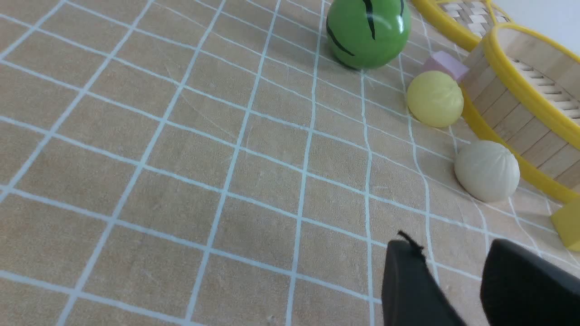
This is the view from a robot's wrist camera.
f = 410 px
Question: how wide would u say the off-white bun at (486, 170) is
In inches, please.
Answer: I'd estimate 2.1 inches.

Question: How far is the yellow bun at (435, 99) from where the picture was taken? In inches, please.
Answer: It's about 14.2 inches away.

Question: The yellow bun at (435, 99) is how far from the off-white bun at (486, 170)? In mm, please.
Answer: That's roughly 77 millimetres.

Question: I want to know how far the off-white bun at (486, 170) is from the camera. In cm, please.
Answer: I'd estimate 32.2 centimetres.

